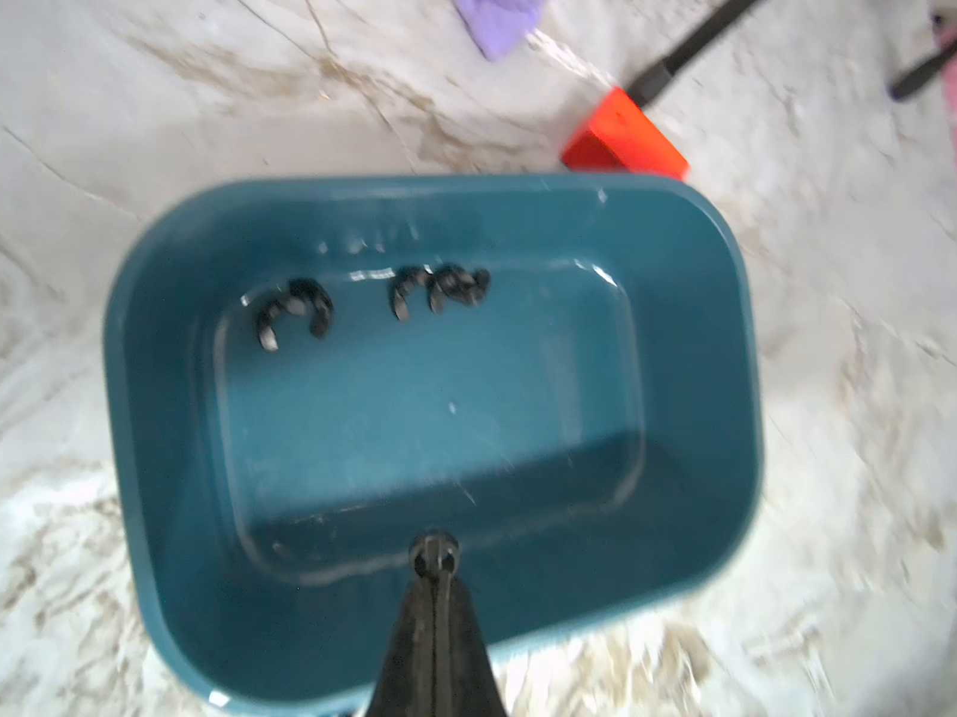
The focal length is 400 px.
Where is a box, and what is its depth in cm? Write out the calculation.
Position in the image: (160, 383)
Opposite edges: (116, 466), (759, 399)
Apparent span = √((759 − 116)² + (466 − 399)²) = 646 px
Actual span ≈ 23.5 cm
Distance = focal length × actual span / apparent span = 400 × 23.5 / 646 = 14.6 cm
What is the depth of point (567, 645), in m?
0.223
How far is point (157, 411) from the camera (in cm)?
13.7
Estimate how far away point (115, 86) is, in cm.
17.1
